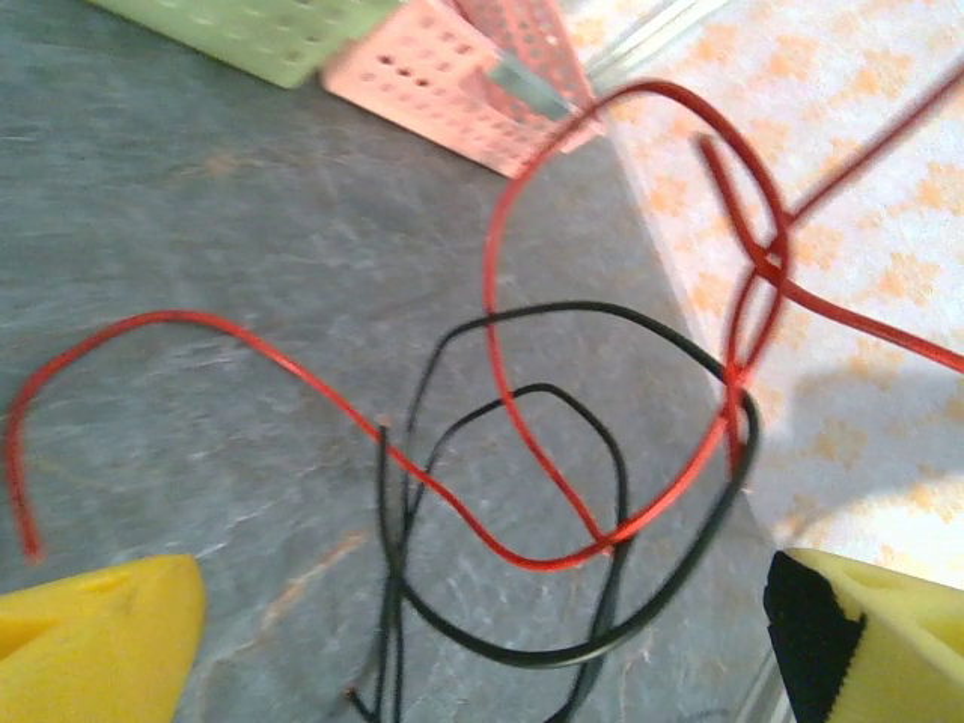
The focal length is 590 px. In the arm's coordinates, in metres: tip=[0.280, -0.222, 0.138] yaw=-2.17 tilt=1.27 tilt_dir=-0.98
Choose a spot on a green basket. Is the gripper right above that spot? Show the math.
Green basket: pixel (279, 41)
Spot straight below the gripper: (130, 670)
Gap right in the image: about -0.036 m, after correcting for the viewing angle (in raw pixels, the point is right of the landing spot)
Gap up in the image: about 0.251 m
Image right, in the arm's axes = (cos(yaw), sin(yaw)) = (cos(-2.17), sin(-2.17)) = (-0.564, -0.826)
Image up, in the arm's axes = (-sin(yaw), cos(yaw)) = (0.826, -0.564)
Move = gap right * image right + gap up * image up = -0.036 * (-0.564, -0.826) + 0.251 * (0.826, -0.564) = (0.228, -0.112) m
New position = tip + move = (0.280, -0.222) + (0.228, -0.112) = (0.508, -0.334) m
Length of the move = sqrt(0.228^2 + (-0.112)^2) = 0.254 m
Lined up (within 0.02 m)? 0.254 >= 0.02, so no
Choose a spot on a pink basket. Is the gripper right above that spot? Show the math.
Pink basket: pixel (419, 71)
Spot straight below the gripper: (130, 670)
Gap right in the image: about 0.031 m
Gap up in the image: about 0.299 m
Image right, in the arm's axes = (cos(yaw), sin(yaw)) = (cos(-2.17), sin(-2.17)) = (-0.564, -0.826)
Image up, in the arm's axes = (-sin(yaw), cos(yaw)) = (0.826, -0.564)
Move = gap right * image right + gap up * image up = 0.031 * (-0.564, -0.826) + 0.299 * (0.826, -0.564) = (0.229, -0.194) m
New position = tip + move = (0.280, -0.222) + (0.229, -0.194) = (0.509, -0.416) m
Length of the move = sqrt(0.229^2 + (-0.194)^2) = 0.300 m
Lined up (within 0.02 m)? 0.300 >= 0.02, so no
